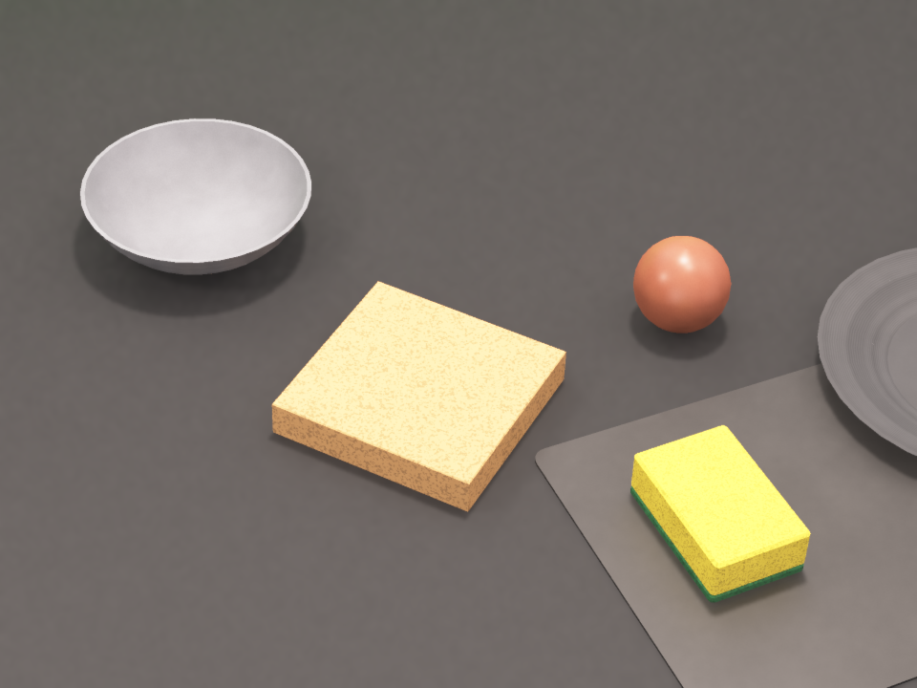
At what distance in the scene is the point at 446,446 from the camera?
1.360 metres

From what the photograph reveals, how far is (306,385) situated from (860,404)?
1.196ft

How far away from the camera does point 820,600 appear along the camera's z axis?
1.308m

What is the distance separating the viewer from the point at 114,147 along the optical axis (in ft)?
5.085

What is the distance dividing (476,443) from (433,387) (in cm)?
5.8

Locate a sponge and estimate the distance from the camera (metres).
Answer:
(719,513), 1.311 metres

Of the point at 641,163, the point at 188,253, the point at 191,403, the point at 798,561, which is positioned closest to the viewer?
the point at 798,561

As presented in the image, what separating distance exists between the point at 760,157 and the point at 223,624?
598 millimetres

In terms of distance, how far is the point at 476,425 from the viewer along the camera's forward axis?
137.5 centimetres

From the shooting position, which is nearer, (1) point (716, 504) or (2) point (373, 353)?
(1) point (716, 504)

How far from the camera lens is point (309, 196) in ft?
4.968

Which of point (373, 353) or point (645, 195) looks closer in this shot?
point (373, 353)

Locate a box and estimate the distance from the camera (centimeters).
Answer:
(420, 395), 139.4 centimeters

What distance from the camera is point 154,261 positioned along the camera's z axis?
1.464 metres

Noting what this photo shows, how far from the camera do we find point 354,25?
1.747m

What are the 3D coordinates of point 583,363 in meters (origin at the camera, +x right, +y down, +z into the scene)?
(0.085, 0.013, 1.459)

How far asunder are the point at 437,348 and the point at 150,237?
9.73 inches

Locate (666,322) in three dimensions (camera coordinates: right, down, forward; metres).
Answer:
(0.141, -0.015, 1.456)

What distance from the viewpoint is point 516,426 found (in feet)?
4.545
